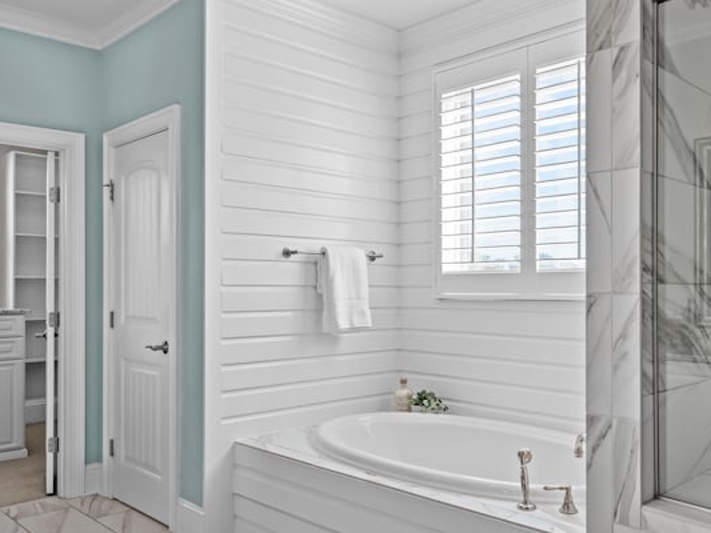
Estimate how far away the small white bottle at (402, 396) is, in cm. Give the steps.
Edge pixels: (404, 377), (402, 411)
True span ≈ 19.1 cm
Span in the image = √((404 − 402)² + (411 − 377)²) = 34 px
Focal length ≈ 680 px
Distance from the camera = focal length × true span / span in the image = 680 × 19.1 / 34 = 382.0 cm
